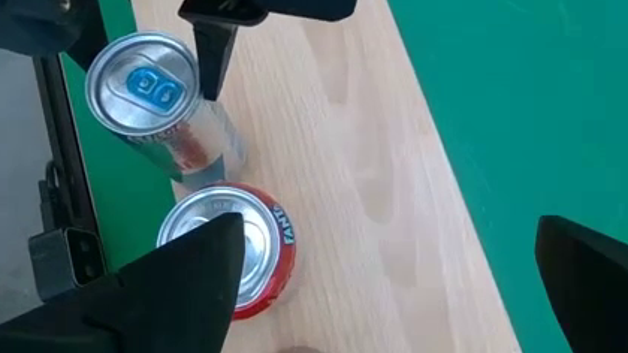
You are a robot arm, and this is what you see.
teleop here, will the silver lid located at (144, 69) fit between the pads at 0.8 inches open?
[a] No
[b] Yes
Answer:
a
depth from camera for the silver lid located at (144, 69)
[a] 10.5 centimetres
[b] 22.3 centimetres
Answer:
b
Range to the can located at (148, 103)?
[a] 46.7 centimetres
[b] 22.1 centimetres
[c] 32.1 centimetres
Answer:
b
